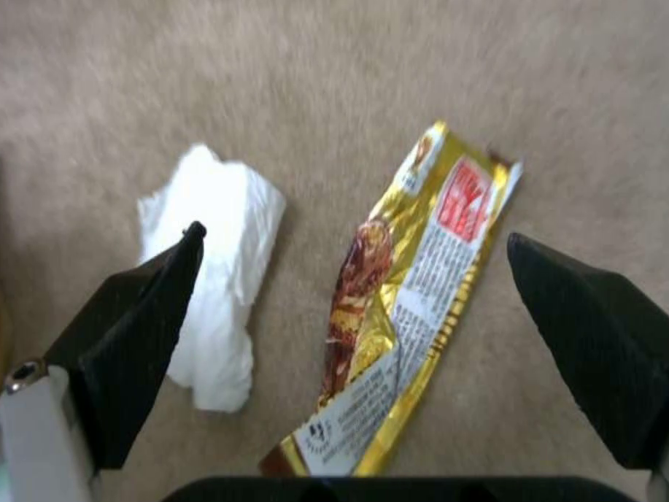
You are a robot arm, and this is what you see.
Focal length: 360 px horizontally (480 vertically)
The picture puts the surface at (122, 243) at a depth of 28.0 cm.
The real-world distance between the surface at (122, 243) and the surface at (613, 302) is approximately 30.7 cm.
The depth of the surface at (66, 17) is 35.7 cm.
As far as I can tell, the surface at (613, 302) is 8.4 cm from the camera.
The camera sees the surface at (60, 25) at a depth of 35.3 cm.
